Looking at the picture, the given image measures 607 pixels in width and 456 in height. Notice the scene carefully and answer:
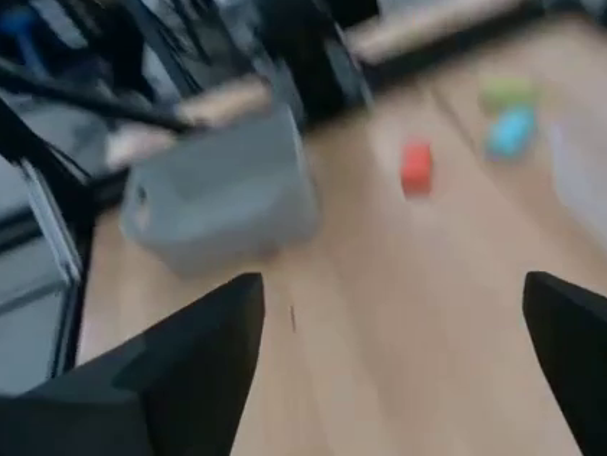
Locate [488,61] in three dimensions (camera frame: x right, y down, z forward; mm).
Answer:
(252, -227, 606)

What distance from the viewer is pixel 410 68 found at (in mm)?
627

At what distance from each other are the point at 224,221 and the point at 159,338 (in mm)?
403

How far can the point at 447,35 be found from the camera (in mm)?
651

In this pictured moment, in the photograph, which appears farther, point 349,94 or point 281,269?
point 349,94

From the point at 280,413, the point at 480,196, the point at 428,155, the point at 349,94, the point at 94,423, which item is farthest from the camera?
the point at 349,94

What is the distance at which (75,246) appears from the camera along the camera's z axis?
2.049 ft

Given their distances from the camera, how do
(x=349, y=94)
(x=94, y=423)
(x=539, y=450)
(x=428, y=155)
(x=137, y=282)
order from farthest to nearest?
(x=349, y=94)
(x=137, y=282)
(x=428, y=155)
(x=539, y=450)
(x=94, y=423)

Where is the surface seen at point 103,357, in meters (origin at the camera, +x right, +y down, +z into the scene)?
(-0.029, 0.019, 0.071)

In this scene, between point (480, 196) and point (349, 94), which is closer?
point (480, 196)

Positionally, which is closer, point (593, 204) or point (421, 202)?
point (593, 204)

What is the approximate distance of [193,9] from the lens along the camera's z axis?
235.3cm

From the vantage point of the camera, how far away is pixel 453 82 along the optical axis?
1.969ft

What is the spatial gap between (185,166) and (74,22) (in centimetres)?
149.5

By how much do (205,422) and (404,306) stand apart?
1.136 feet

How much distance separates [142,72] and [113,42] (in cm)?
18.5

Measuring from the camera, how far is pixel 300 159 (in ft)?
1.522

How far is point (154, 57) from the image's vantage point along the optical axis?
6.306ft

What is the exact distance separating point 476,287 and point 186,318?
0.356m

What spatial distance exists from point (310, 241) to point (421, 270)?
12.8cm

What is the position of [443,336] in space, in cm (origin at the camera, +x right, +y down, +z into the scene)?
(11.6, 9.0, 37.7)

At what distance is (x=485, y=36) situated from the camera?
617 mm

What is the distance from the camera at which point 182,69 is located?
185.3 centimetres
